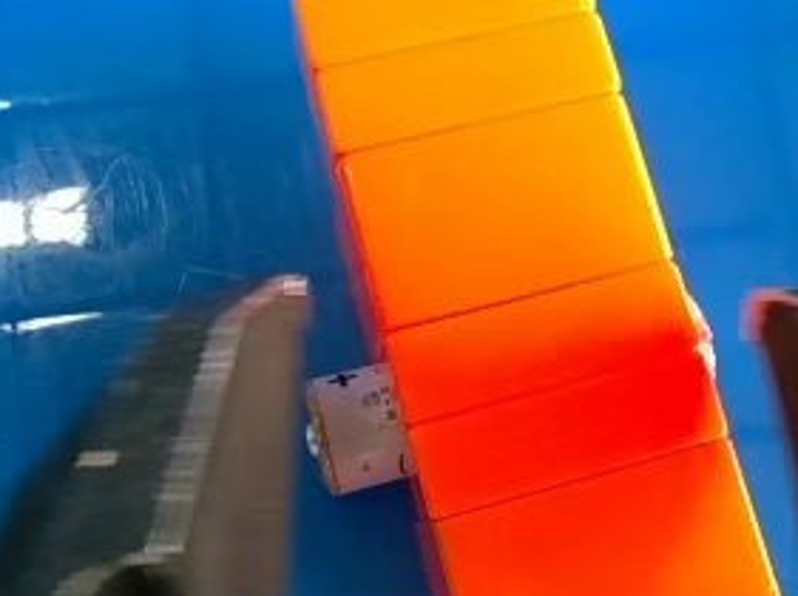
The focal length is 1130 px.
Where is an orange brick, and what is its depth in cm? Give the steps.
Location: (532, 202)
Opposite edges: (359, 246), (645, 171)
Apparent size = √((645 − 359)² + (246 − 171)²) = 296 px
Actual size ≈ 3.1 cm
Distance = focal length × actual size ÷ apparent size = 1130 × 3.1 ÷ 296 = 11.8 cm
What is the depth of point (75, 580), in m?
0.064
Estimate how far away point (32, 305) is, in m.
0.143
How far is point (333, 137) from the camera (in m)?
0.118
